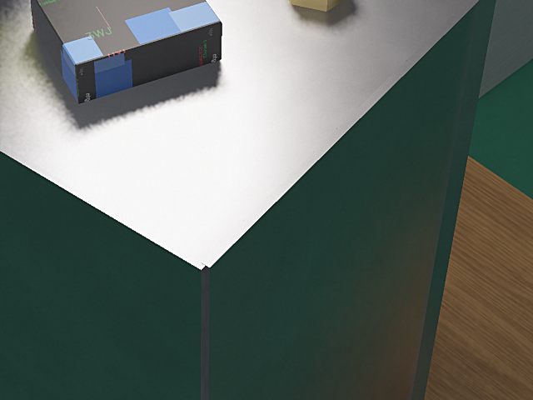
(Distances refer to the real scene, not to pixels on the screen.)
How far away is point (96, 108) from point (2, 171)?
0.06 m

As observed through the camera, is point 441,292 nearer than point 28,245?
No

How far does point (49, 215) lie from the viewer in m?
0.86

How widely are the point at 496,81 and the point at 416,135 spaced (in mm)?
1873

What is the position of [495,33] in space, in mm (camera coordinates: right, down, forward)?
(391, -284, 2693)

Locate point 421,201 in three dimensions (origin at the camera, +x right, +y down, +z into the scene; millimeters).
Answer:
(102, 1, 1038)

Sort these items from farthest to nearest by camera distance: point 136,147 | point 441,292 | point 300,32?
point 441,292
point 300,32
point 136,147

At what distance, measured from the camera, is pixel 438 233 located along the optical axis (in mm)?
1103

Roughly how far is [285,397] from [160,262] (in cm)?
20.6

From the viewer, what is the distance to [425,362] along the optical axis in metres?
1.22

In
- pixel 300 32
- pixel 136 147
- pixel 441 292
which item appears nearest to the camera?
pixel 136 147

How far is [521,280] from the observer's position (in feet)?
5.46

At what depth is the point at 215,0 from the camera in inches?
37.09

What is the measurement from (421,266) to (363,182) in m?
0.19

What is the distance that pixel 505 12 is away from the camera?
8.787 feet

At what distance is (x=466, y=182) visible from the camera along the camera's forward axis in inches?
69.30

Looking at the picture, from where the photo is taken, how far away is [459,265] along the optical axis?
1.68 m

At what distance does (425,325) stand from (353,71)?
1.108ft

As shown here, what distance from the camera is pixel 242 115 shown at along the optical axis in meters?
0.88

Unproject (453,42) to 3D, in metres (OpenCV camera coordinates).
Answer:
(0.112, -0.095, 0.946)

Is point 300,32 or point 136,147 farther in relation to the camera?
point 300,32

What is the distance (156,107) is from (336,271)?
0.16 meters

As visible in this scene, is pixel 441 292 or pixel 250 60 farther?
pixel 441 292
